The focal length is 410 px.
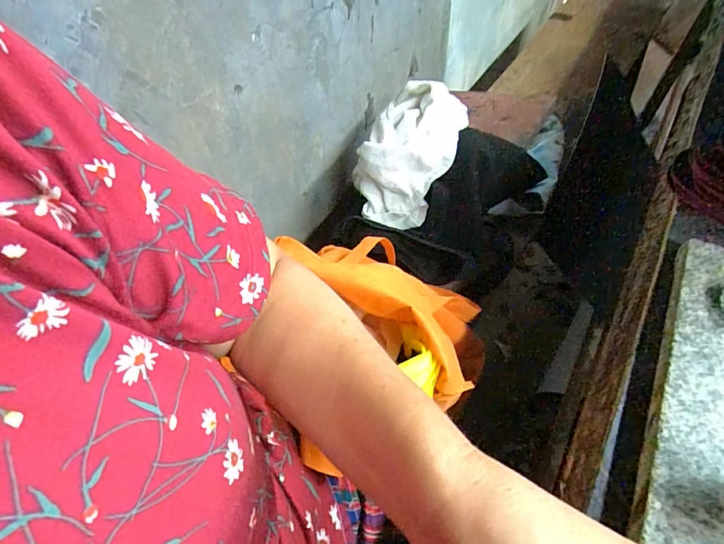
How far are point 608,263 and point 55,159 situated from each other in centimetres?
75.7

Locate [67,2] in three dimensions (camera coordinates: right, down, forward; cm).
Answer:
(-23.7, -21.7, 33.3)

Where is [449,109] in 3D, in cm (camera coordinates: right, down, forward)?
(13.6, -25.5, 64.7)

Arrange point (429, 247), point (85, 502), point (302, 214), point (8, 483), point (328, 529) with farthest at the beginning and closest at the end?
1. point (302, 214)
2. point (429, 247)
3. point (328, 529)
4. point (85, 502)
5. point (8, 483)

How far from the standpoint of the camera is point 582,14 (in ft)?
3.406

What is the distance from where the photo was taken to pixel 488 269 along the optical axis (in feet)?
2.020

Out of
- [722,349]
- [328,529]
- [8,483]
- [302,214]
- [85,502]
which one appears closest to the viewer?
[8,483]

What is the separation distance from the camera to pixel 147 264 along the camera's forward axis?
7.05 inches

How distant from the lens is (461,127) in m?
0.663

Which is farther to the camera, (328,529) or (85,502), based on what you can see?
(328,529)

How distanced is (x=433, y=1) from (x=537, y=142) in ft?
1.079

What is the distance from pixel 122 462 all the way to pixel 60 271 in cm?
7.7

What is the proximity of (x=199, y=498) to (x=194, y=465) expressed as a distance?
0.017 metres

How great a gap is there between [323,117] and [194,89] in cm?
25.0

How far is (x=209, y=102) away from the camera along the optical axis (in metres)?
0.485

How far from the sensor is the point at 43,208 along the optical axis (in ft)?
0.459

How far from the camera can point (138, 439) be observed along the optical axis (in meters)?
0.168

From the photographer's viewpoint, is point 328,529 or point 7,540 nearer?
point 7,540

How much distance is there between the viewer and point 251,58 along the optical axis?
1.666 ft

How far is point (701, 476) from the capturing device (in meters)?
0.237

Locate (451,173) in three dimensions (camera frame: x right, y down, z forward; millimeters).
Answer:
(137, -149, 628)

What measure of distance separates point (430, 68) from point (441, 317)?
0.622m
